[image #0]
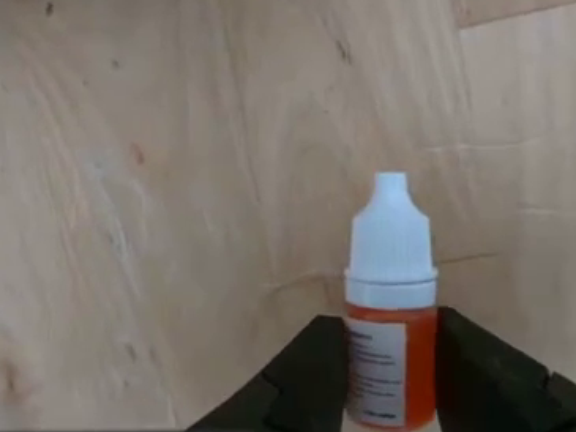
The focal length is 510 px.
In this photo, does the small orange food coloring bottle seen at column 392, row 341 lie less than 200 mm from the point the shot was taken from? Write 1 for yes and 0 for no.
1
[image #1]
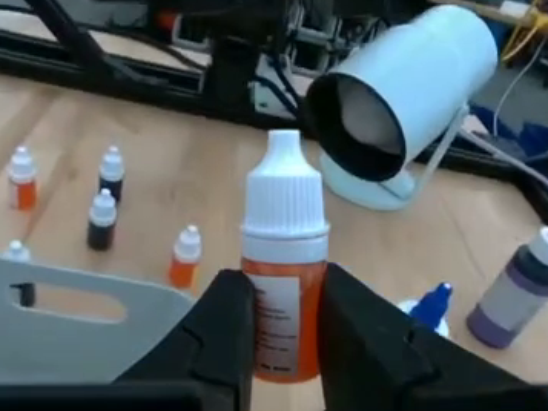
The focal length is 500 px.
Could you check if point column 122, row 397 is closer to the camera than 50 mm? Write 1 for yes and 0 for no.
1
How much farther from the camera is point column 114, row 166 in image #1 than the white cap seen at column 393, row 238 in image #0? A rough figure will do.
275 mm
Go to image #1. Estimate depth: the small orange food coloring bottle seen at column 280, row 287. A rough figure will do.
94 mm
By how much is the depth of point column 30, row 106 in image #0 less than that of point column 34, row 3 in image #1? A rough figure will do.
360 mm
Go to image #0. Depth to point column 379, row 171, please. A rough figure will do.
93 mm
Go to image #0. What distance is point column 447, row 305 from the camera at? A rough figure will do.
94 mm
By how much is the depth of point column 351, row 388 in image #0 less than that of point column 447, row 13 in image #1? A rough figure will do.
354 mm
